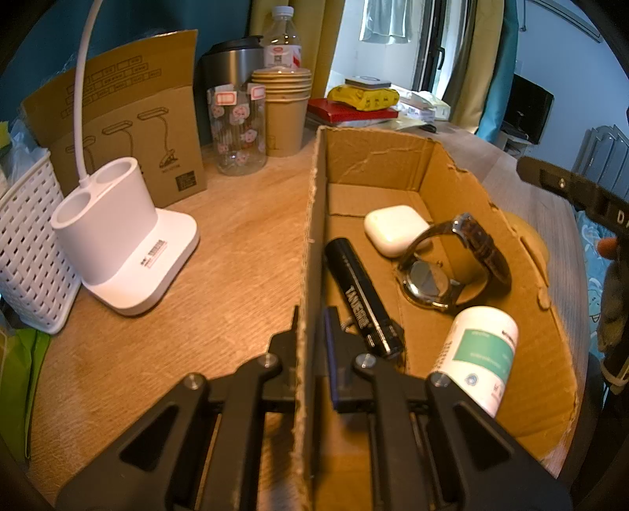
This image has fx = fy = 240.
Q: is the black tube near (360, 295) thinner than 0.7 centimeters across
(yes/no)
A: No
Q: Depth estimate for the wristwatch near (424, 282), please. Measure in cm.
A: 15.5 centimeters
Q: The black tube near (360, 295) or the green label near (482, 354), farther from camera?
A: The black tube
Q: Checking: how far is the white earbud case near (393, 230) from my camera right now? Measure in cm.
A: 17.3 centimeters
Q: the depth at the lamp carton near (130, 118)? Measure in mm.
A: 138 millimeters
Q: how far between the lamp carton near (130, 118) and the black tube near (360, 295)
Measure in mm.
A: 231 millimeters
